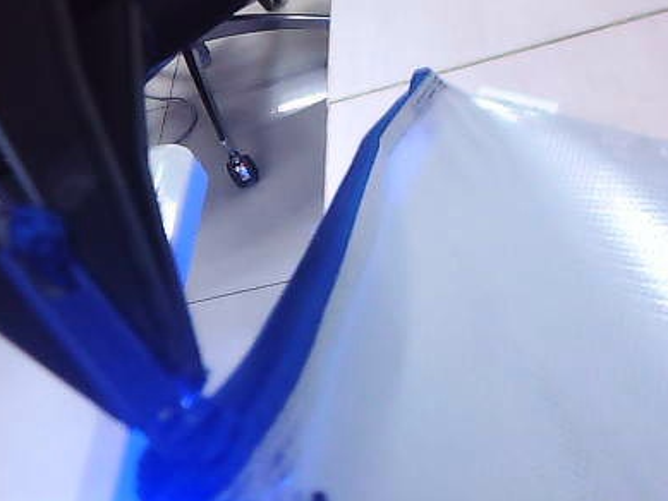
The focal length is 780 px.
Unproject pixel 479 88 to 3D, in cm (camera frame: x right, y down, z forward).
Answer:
(8.5, -9.4, 44.4)

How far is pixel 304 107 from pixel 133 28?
5.502 ft

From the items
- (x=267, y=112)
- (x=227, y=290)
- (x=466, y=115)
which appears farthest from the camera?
(x=267, y=112)

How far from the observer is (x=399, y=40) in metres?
0.499

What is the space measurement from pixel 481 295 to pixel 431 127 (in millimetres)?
125

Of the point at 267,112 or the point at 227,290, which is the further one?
the point at 267,112

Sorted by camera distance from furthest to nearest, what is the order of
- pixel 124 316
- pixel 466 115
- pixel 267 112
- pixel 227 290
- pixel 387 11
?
pixel 267 112, pixel 227 290, pixel 387 11, pixel 466 115, pixel 124 316

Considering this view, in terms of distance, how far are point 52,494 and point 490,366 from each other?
0.737ft

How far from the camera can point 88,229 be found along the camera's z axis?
0.081 meters

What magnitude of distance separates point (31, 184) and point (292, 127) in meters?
1.693

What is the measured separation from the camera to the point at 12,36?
8.6 centimetres

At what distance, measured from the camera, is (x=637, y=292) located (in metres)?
0.327

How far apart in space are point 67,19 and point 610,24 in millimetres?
411

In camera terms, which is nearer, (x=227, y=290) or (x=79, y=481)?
(x=79, y=481)

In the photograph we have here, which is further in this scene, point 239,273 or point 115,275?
point 239,273

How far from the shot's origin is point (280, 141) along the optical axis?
174.2cm

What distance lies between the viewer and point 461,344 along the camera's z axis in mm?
336

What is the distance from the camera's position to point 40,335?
7.9 cm

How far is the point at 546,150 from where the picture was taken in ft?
1.304

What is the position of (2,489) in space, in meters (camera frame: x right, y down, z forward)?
(-0.164, 0.119, 0.409)

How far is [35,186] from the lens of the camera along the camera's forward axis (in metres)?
0.083

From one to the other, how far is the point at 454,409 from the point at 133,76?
0.233 metres

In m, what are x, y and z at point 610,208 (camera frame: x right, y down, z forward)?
(0.129, -0.020, 0.359)
